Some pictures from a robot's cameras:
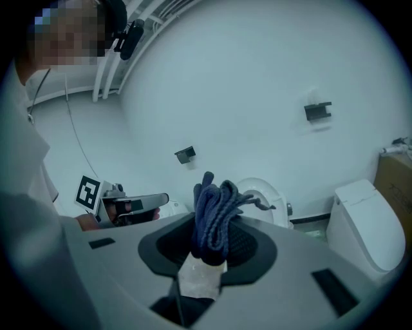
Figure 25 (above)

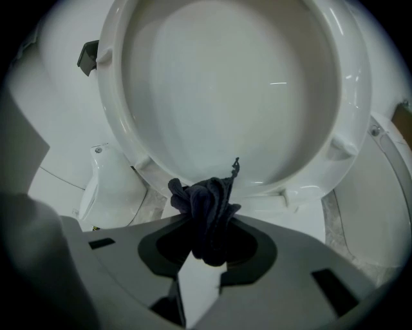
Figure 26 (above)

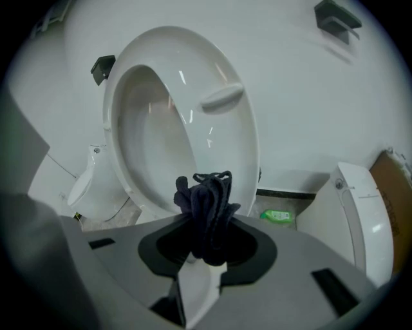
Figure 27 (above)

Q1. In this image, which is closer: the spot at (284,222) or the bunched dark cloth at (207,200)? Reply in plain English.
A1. Between the bunched dark cloth at (207,200) and the spot at (284,222), the nearer to the camera turns out to be the bunched dark cloth at (207,200).

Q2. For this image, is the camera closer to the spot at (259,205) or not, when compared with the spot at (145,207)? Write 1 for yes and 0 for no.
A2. 0

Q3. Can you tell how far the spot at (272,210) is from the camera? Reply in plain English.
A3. In camera coordinates, the spot at (272,210) has a depth of 57.7 cm.

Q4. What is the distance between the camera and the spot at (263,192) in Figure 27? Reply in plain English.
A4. The distance between the lens and the spot at (263,192) in Figure 27 is 67.3 cm.

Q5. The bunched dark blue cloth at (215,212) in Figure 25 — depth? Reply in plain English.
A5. The distance between the lens and the bunched dark blue cloth at (215,212) in Figure 25 is 8.7 cm.

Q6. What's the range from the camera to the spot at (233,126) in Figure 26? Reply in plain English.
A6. The camera is separated from the spot at (233,126) in Figure 26 by 12.5 cm.

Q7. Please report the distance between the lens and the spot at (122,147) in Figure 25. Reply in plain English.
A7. The distance between the camera and the spot at (122,147) in Figure 25 comes out to 128.3 cm.

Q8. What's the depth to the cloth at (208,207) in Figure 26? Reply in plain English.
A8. Along the camera's viewing axis, the cloth at (208,207) in Figure 26 is 8.9 cm out.

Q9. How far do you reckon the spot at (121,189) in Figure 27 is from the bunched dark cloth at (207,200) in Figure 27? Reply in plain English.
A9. The spot at (121,189) in Figure 27 and the bunched dark cloth at (207,200) in Figure 27 sit about 107.2 cm from each other.

